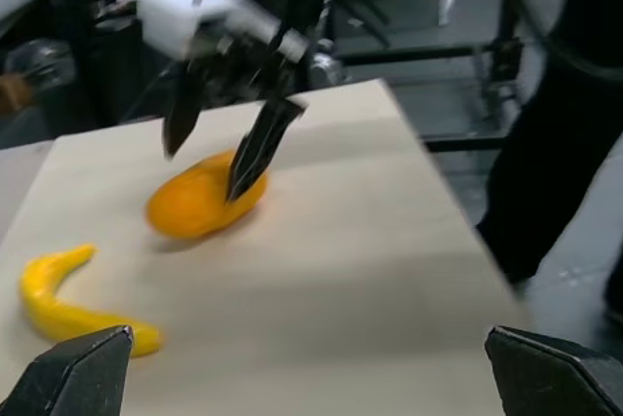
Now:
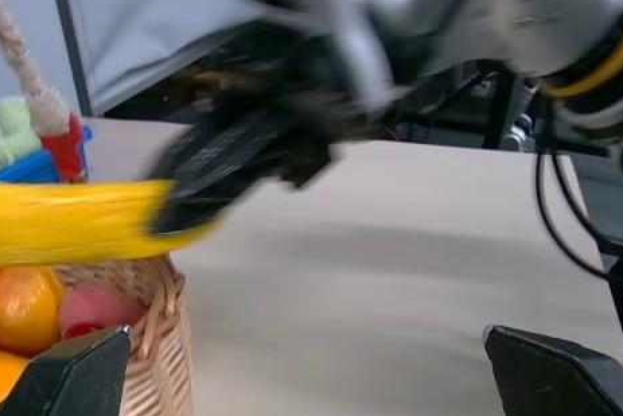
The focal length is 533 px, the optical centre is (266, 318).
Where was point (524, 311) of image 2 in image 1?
[392, 269]
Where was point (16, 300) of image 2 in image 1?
out of view
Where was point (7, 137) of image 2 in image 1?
out of view
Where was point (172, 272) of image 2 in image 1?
out of view
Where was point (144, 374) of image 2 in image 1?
out of view
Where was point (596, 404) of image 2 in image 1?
on the gripper
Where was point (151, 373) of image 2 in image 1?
out of view
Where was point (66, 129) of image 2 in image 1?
out of view
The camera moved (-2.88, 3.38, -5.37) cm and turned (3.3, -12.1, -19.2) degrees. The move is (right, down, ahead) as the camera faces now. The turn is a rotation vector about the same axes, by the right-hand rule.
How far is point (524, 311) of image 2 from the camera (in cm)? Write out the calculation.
Match in image 1: (392, 269)
Lens distortion: small
Corrected for the turn = (392, 269) rotated by (-3.3, 12.1, 19.2) degrees = (522, 364)
Parallax in y = 364 - 311 = 53 px
Pixels from centre = 364 - 318 = 46 px
Depth = (focal length * move down - pixels from centre * move ahead) / parallax = (533 * 3.38 - 46 * (-5.37)) / 53 = (1801.54 - (-247.02)) / 53 = 2048.56 / 53 = 38.7 cm
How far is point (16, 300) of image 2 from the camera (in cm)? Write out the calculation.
Match in image 1: out of view, so can't triangulate
Depth by eye ~ 31.4 cm
